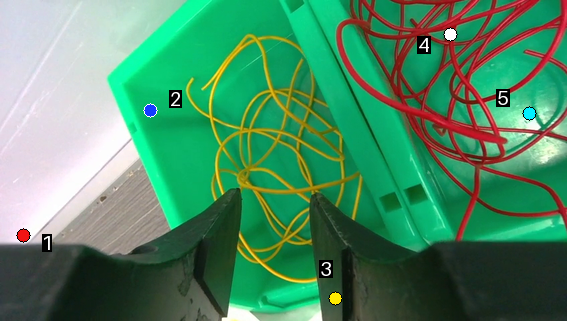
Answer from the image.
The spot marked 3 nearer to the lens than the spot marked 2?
yes
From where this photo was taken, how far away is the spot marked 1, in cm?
Looks like 37.8 centimeters.
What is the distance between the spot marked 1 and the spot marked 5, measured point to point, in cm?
Around 53.5 centimeters, point to point.
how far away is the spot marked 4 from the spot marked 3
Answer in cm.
Around 13.0 centimeters.
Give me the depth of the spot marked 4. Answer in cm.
I'd estimate 13.5 centimeters.
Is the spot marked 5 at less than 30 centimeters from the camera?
yes
